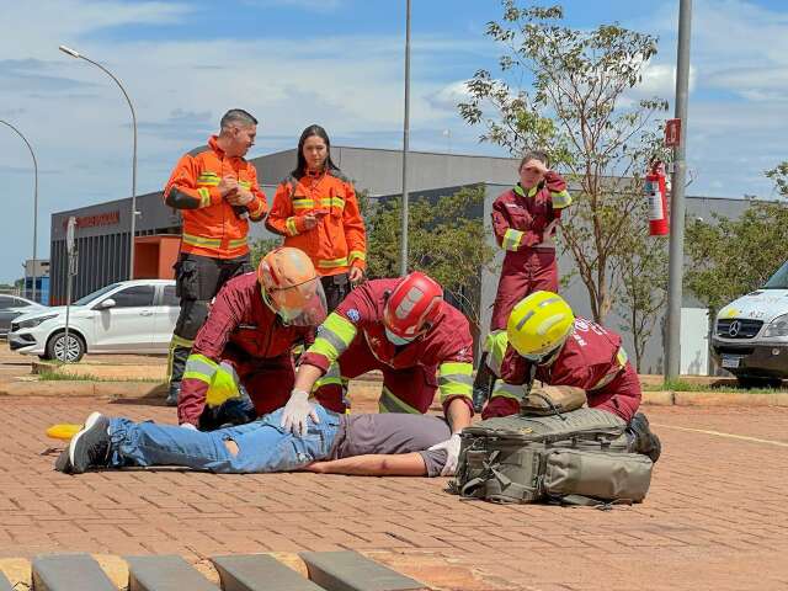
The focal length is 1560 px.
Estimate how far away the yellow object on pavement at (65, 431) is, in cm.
960.2
